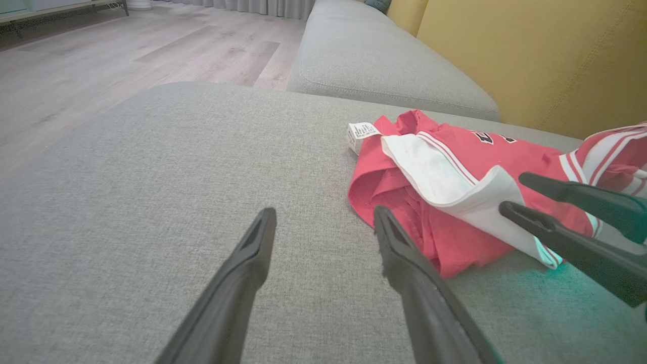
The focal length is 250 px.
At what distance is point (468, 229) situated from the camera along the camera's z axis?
17.9 cm

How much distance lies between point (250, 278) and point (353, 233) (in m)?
0.130

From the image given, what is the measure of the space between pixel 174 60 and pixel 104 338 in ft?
5.887

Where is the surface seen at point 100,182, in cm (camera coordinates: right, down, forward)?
(-19.3, -0.9, 20.8)

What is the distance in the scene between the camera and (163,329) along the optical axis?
0.140 metres

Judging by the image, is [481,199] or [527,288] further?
[527,288]

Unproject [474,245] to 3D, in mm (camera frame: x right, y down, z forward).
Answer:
(107, 37, 173)

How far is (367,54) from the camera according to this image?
2.265ft

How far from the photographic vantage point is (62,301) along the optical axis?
0.463 feet

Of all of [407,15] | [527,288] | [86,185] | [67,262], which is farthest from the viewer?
[407,15]

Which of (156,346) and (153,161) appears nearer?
(156,346)

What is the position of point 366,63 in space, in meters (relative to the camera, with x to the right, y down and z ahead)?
(0.111, -0.338, 0.639)

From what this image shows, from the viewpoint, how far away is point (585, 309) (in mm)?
176

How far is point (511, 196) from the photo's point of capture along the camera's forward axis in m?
0.160

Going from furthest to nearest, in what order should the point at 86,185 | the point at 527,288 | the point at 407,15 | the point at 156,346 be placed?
1. the point at 407,15
2. the point at 86,185
3. the point at 527,288
4. the point at 156,346

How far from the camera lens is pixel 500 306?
171 mm

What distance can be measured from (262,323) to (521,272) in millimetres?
199

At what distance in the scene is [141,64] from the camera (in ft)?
4.435

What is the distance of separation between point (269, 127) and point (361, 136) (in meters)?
0.120

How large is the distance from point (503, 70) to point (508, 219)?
2.493ft

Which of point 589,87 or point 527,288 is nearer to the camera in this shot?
point 527,288

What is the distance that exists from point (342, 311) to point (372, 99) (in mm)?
535

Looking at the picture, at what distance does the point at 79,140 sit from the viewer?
0.257 meters
